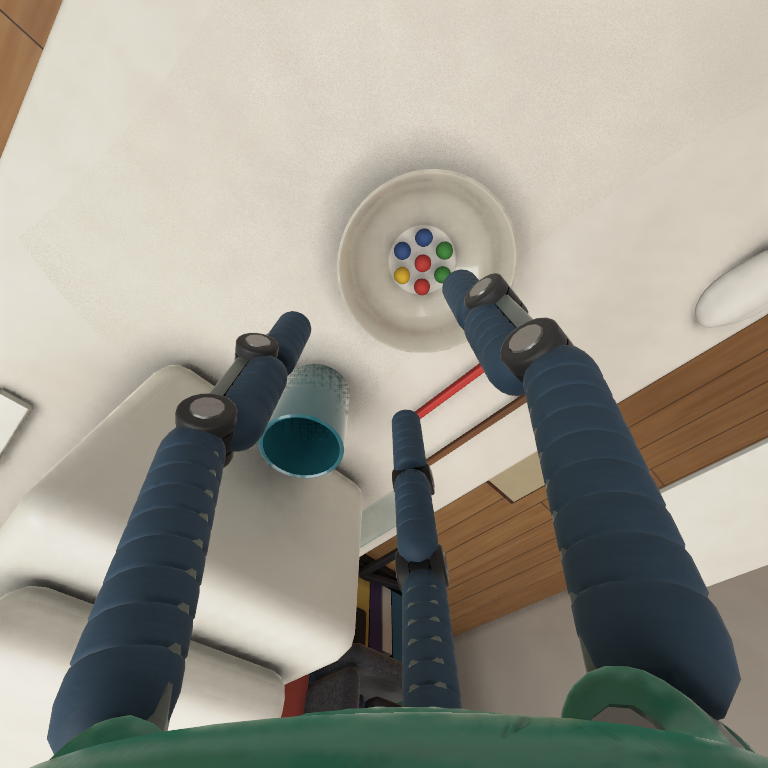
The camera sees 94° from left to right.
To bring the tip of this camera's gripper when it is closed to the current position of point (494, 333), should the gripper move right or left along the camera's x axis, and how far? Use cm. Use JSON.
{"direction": "right", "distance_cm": 2.9}

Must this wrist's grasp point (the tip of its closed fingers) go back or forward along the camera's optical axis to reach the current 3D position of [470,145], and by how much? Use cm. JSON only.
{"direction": "forward", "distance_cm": 12.7}

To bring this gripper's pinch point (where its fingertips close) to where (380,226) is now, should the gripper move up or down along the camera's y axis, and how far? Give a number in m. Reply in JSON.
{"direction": "up", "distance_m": 0.127}

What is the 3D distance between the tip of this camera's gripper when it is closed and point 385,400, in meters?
0.264

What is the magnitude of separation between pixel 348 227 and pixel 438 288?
111 mm

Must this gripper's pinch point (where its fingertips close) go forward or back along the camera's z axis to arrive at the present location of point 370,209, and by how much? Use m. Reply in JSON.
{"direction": "forward", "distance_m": 0.120}

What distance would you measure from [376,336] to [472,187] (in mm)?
141

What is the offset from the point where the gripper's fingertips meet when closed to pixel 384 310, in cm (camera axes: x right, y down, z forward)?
(-0.1, -6.1, 18.3)

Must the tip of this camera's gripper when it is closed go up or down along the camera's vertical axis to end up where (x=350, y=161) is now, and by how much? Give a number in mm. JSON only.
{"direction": "up", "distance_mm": 176}

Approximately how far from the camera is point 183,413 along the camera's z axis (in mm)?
91

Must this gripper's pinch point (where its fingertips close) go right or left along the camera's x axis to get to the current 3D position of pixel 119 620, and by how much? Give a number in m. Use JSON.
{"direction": "left", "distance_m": 0.042}

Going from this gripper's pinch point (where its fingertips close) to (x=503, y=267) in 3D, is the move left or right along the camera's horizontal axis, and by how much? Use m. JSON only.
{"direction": "right", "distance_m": 0.102}

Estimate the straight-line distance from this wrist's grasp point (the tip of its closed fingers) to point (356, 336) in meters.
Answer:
0.223

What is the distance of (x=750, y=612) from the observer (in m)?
1.459

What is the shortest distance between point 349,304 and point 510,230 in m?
0.143

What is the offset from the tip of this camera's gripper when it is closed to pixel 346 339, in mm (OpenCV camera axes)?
(-42, -37, 219)

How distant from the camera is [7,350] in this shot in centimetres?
39.2

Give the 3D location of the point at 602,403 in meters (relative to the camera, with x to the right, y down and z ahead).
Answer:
(0.039, 0.004, 0.064)

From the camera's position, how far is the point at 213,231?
0.328 m

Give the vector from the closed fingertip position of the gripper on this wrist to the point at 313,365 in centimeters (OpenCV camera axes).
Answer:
(-7.9, -0.9, 22.6)
